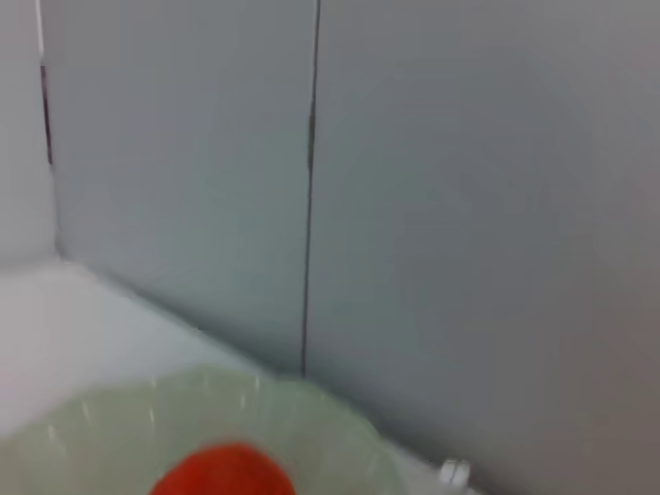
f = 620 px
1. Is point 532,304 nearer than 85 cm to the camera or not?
yes
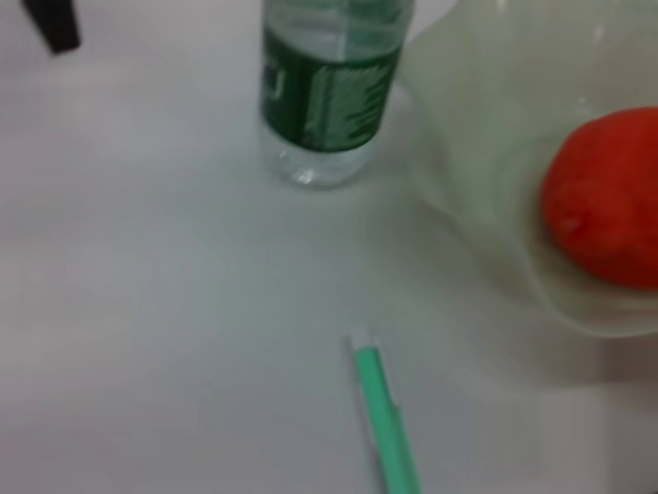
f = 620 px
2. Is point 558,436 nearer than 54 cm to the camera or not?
yes
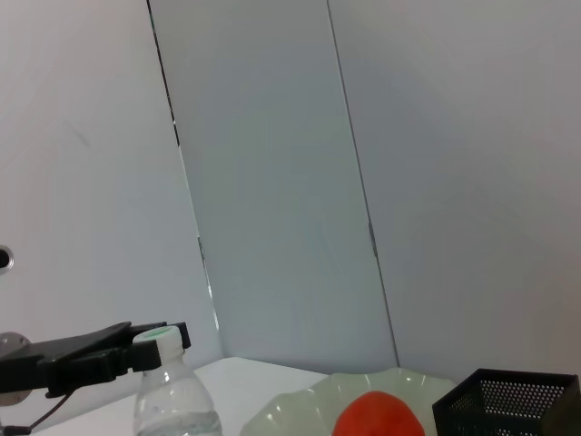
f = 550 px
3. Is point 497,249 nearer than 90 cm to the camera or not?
yes
